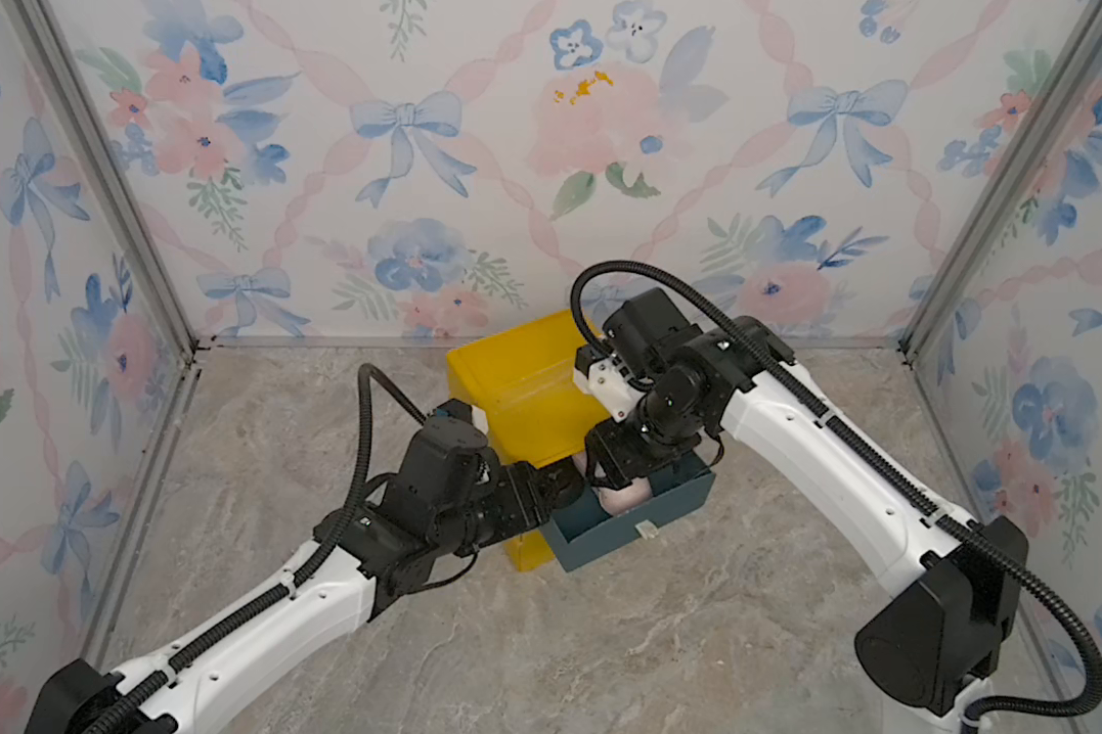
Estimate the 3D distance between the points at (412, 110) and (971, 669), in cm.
85.4
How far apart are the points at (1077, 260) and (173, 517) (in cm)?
120.0
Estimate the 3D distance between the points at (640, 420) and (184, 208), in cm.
74.3
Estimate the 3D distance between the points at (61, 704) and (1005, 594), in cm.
59.2
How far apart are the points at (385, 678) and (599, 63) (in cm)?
78.4
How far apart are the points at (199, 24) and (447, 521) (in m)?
0.67
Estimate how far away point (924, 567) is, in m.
0.49
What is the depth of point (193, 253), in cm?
114.2
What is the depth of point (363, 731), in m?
0.86
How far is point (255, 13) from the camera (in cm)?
88.2
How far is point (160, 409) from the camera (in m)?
1.22
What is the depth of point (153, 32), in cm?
89.2
